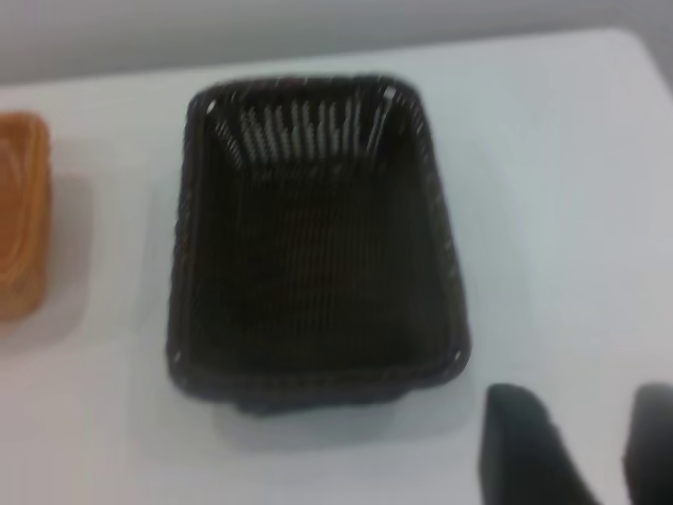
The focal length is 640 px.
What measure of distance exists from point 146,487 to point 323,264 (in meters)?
0.220

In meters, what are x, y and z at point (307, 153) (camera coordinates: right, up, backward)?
(-0.022, 0.101, -0.610)

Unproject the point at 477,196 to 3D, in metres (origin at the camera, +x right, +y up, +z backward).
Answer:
(0.140, 0.059, -0.610)

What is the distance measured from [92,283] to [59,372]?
0.087 meters

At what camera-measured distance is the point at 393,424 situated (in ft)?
1.585

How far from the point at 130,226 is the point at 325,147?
0.199 metres

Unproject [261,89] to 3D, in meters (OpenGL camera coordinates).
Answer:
(-0.061, 0.148, -0.562)

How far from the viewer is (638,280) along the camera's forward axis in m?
0.548

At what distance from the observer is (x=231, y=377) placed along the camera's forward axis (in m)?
0.397

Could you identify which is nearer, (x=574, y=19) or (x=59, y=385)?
(x=59, y=385)

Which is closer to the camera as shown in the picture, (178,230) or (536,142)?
(178,230)

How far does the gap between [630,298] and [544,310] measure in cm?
7.3

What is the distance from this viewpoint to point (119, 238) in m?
0.602

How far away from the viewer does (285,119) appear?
1.912 feet

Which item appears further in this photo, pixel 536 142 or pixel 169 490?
pixel 536 142

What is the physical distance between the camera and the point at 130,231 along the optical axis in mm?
605

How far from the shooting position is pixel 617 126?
0.653 m

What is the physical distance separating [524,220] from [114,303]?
375 millimetres

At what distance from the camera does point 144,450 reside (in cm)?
47.9

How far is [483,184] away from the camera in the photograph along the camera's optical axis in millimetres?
619

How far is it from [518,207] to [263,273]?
0.808 feet
